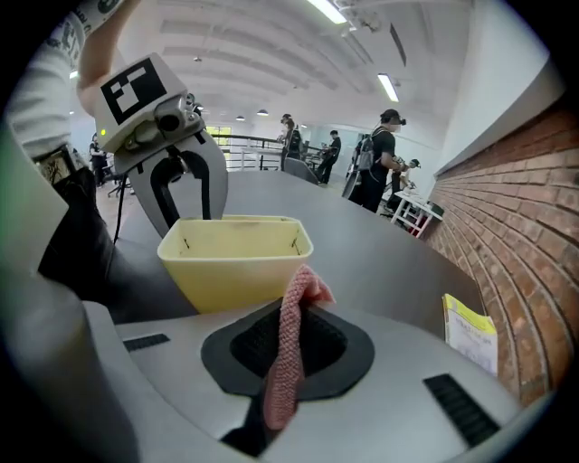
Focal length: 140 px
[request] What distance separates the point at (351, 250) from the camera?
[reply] Looking through the camera, the point at (351, 250) is about 29.6cm away.
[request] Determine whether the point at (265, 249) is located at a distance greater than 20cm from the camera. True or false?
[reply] False.
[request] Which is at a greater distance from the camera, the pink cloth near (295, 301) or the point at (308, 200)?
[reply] Checking the pink cloth near (295, 301) against the point at (308, 200), the farther from the camera turns out to be the point at (308, 200).
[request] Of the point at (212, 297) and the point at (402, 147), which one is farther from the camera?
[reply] Comparing how far the point at (402, 147) and the point at (212, 297) are from the camera, the farther is the point at (402, 147).
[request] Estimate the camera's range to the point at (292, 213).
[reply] In camera coordinates, the point at (292, 213) has a depth of 39.6cm.
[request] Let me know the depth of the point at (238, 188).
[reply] In this image, the depth of the point at (238, 188) is roughly 50.3cm.
